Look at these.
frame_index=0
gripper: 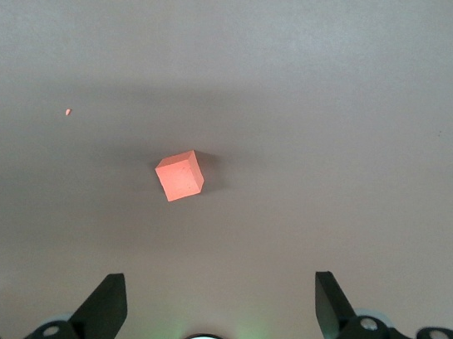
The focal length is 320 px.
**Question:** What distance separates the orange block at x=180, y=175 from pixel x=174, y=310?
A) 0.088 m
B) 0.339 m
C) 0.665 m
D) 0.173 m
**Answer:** B

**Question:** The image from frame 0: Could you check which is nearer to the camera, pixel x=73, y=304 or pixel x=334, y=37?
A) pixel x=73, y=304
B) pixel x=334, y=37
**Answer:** B

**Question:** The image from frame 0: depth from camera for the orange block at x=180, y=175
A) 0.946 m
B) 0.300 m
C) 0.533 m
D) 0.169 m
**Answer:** C

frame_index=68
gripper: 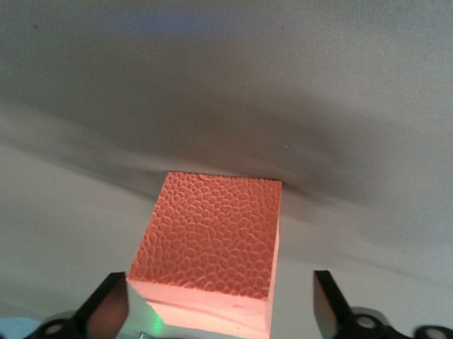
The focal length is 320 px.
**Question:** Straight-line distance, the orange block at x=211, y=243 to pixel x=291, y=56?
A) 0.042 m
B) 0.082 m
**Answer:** B

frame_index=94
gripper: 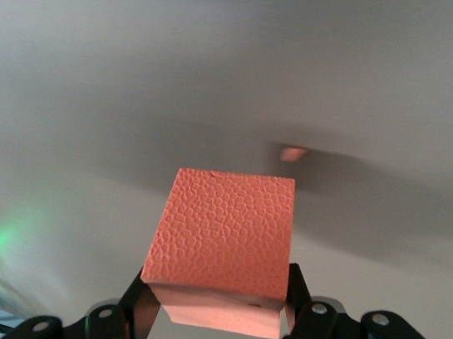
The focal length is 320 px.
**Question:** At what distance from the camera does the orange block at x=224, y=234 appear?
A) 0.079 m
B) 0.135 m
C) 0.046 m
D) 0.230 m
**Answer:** B

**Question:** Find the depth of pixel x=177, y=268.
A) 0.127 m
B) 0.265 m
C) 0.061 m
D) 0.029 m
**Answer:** A

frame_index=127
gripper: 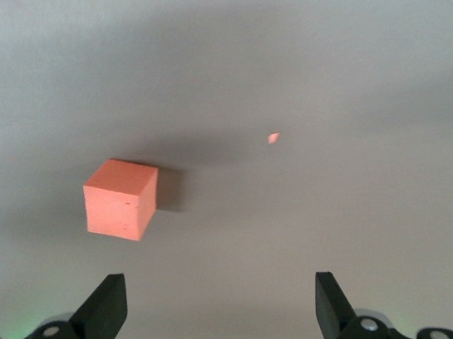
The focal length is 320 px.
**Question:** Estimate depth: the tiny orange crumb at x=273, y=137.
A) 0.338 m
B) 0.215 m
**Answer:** A

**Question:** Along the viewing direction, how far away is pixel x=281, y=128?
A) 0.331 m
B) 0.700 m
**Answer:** A

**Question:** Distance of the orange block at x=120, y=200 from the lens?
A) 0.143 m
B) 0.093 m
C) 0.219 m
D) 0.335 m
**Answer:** D

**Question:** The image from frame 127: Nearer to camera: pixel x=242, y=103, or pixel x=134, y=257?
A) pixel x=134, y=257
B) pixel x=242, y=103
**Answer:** B

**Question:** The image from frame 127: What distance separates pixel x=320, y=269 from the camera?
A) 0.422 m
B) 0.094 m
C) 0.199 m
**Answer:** A

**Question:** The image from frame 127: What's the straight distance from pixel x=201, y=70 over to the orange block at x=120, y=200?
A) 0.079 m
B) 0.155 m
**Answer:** B

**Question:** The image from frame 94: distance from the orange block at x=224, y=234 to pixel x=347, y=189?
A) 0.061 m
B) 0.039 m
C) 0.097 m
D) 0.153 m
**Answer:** C

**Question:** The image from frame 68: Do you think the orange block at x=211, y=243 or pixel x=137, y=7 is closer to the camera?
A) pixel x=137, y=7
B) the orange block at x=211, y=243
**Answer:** A

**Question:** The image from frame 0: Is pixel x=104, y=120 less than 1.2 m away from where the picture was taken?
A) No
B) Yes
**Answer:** B

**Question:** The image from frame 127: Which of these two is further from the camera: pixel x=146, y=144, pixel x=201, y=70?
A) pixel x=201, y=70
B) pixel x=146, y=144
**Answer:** B

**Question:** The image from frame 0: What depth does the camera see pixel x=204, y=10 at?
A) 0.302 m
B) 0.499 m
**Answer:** B

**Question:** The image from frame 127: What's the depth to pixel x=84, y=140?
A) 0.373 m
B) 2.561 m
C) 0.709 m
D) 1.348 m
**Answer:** A

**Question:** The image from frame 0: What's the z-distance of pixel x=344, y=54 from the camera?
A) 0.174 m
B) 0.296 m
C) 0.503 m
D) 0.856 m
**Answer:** C

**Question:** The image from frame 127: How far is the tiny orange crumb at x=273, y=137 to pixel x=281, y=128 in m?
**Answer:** 0.013 m

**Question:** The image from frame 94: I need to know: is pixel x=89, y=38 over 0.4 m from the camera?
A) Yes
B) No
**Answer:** B

